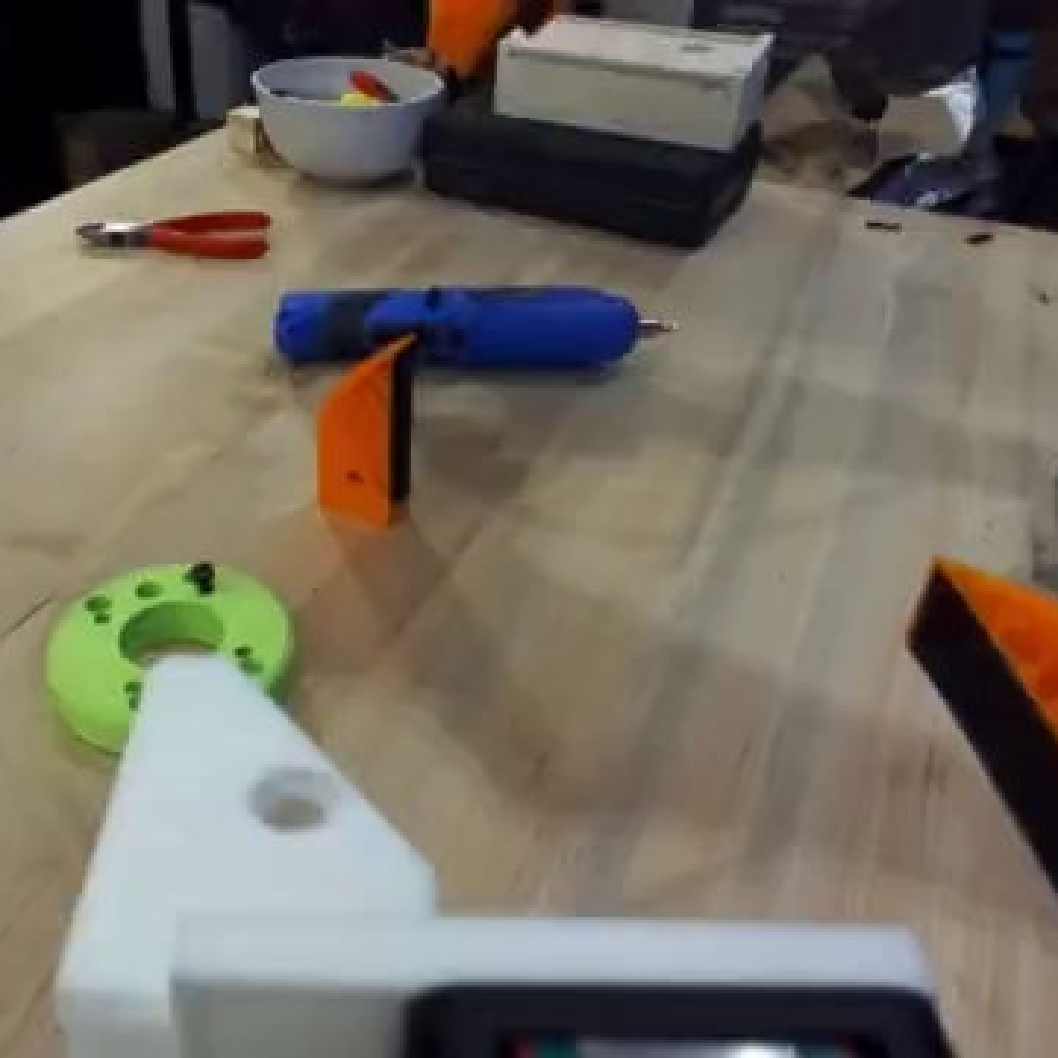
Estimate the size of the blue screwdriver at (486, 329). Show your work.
Real size ≈ 23.6 cm
Opposite edges: (274, 329), (671, 329)
Size in the image = 671 − 274 = 397 px
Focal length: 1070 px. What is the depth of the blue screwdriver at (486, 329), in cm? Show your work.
Depth = focal length × real size / size in the image = 1070 × 23.6 / 397 = 63.6 cm
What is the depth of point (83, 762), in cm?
36.9
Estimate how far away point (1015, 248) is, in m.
0.828
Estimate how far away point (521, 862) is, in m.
0.344
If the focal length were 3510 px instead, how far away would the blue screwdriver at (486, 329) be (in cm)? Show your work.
Depth = focal length × real size / size in the image = 3510 × 23.6 / 397 = 208.7 cm
